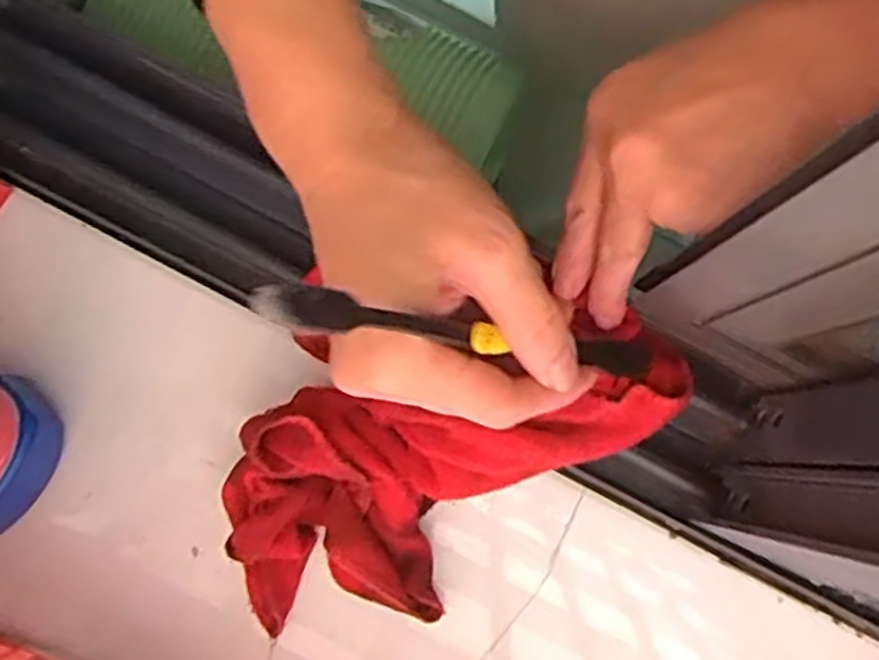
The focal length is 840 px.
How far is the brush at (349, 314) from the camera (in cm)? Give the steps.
Edge pixels: (252, 299), (650, 357)
True span across the line of sight ~ 13.9 cm
Span in pixels = sqrt((650 - 252)**2 + (357 - 299)**2) = 402 px
Distance from the camera = focal length * true span / span in pixels = 840 * 13.9 / 402 = 29.0 cm
